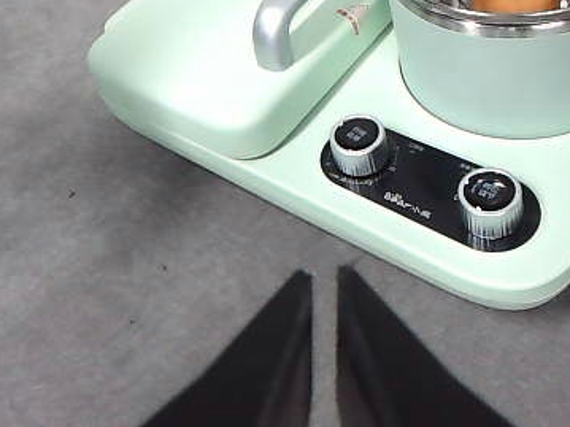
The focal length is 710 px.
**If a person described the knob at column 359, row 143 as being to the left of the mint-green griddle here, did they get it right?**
no

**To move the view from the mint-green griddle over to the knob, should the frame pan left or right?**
right

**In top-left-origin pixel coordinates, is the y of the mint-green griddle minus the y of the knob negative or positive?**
negative

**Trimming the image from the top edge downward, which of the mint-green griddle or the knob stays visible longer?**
the knob

